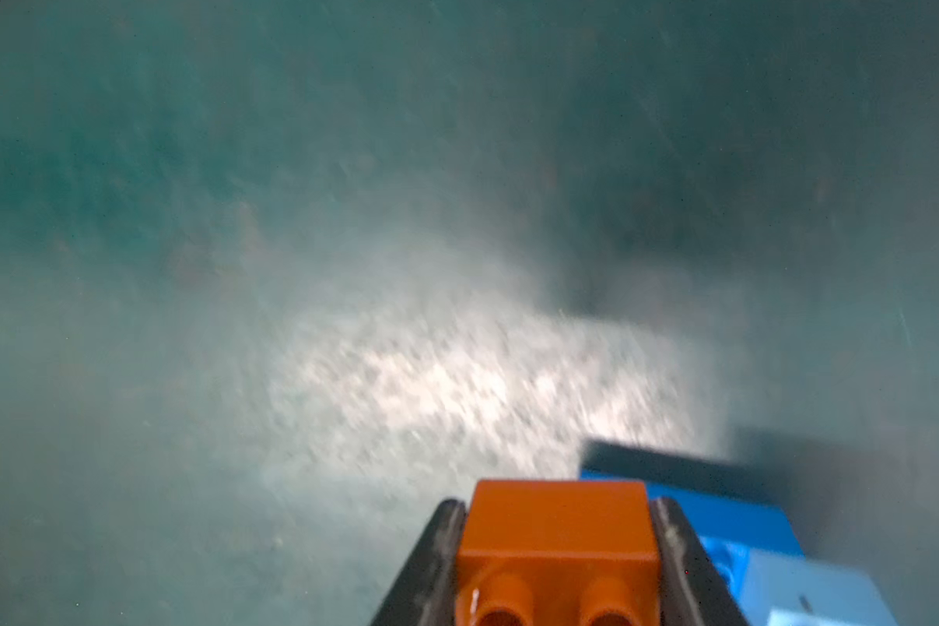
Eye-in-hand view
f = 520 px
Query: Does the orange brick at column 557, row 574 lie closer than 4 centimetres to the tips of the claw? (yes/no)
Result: yes
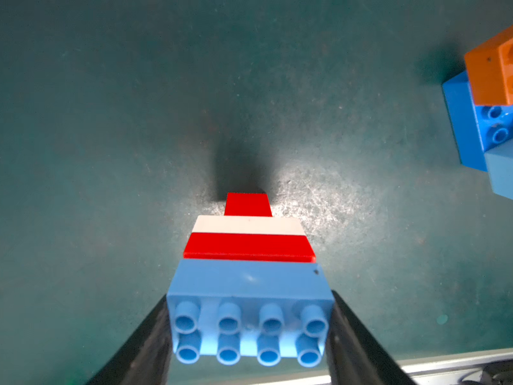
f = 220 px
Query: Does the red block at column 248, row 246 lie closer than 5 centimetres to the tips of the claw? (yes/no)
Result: yes
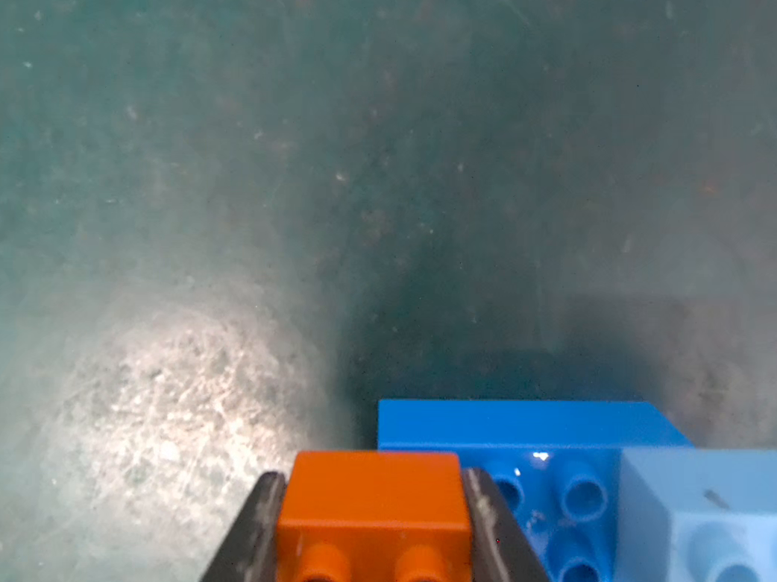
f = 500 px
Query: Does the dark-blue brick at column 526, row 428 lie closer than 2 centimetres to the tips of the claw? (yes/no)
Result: no
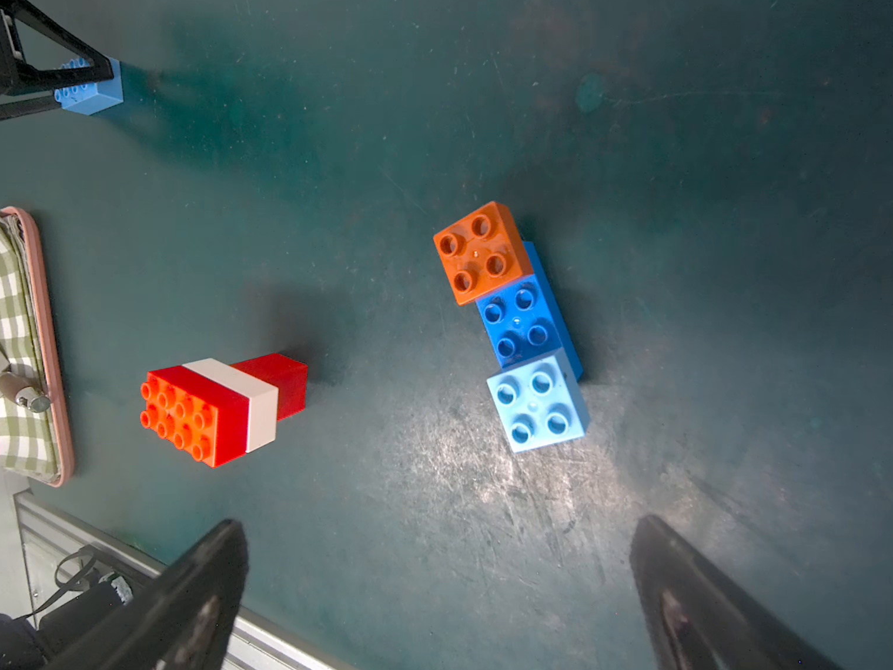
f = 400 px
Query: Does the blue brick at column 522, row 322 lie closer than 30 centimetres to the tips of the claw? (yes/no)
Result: yes
